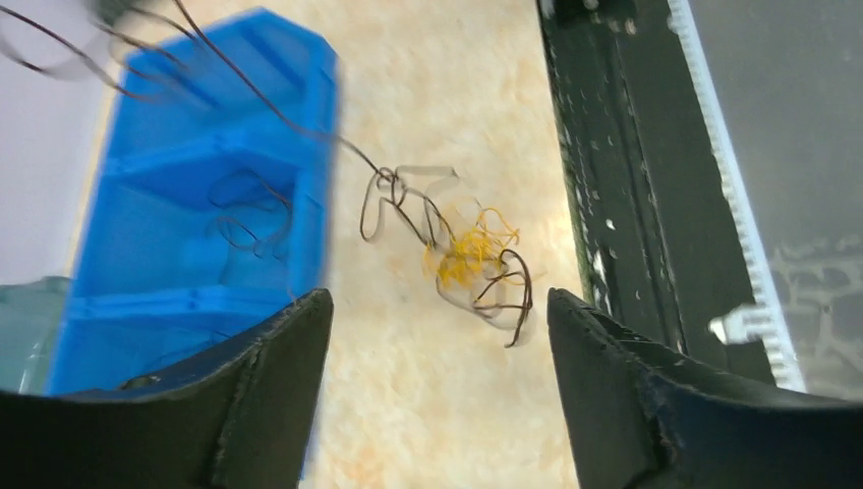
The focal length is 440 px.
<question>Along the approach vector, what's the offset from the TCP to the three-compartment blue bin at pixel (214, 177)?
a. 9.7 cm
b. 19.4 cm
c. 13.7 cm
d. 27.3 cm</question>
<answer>d</answer>
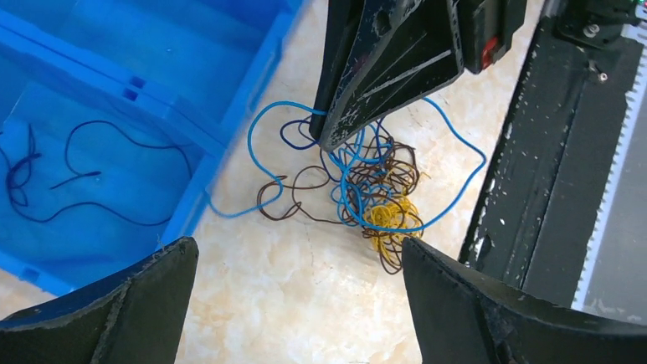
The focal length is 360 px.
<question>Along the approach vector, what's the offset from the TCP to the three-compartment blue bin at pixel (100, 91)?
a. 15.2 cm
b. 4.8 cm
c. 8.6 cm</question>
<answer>a</answer>
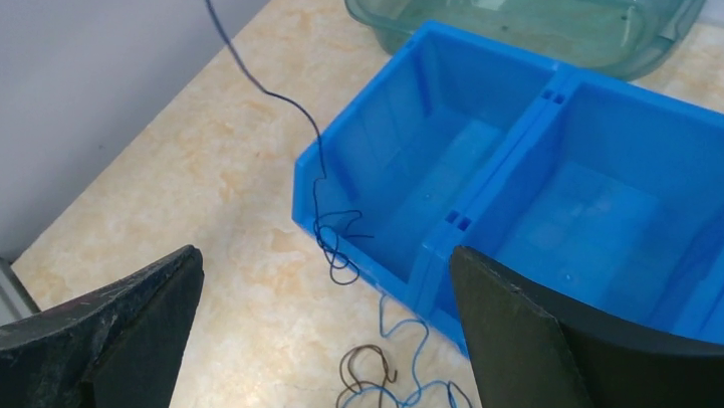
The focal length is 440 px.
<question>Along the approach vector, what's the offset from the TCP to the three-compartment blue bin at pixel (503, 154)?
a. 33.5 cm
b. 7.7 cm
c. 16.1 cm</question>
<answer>c</answer>
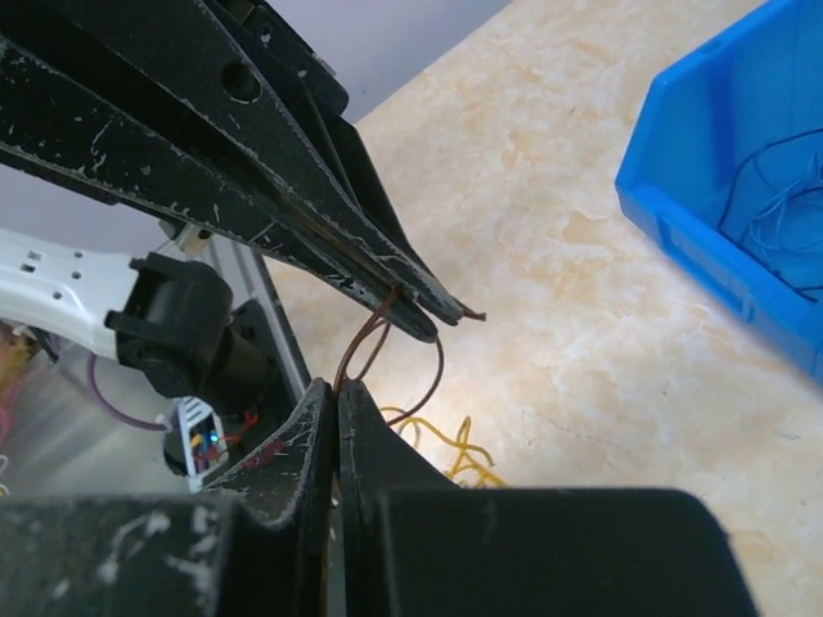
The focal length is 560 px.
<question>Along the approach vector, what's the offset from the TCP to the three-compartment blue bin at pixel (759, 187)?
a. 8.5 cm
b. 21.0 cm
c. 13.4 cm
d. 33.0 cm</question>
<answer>b</answer>
